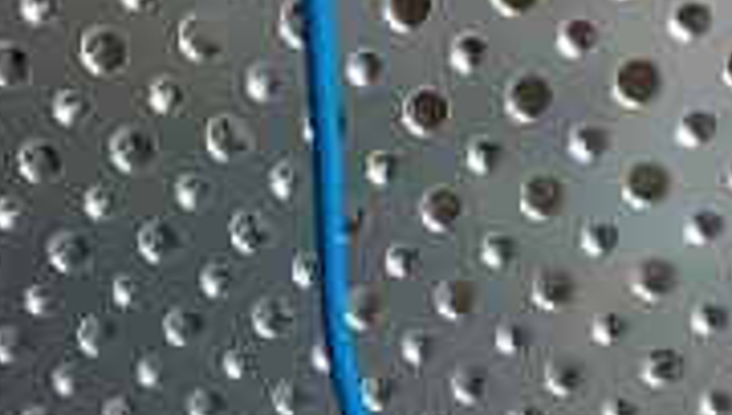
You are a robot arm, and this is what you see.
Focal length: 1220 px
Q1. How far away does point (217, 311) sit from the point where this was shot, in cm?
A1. 26.3

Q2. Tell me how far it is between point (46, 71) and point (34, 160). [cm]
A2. 2.1

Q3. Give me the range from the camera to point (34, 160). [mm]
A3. 260

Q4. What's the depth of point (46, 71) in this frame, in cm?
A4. 24.9

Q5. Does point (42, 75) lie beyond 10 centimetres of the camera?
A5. Yes.

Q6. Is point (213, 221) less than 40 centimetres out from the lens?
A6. Yes.

